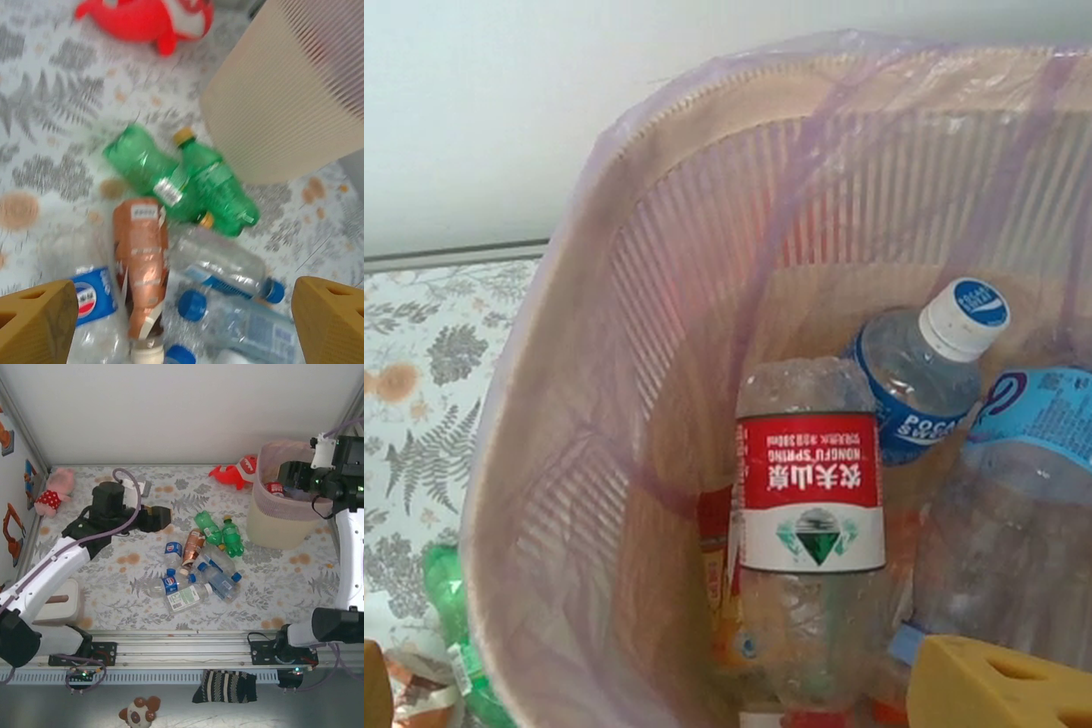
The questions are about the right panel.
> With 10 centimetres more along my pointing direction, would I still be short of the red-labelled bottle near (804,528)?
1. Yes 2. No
1.
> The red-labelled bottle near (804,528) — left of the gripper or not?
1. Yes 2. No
2.
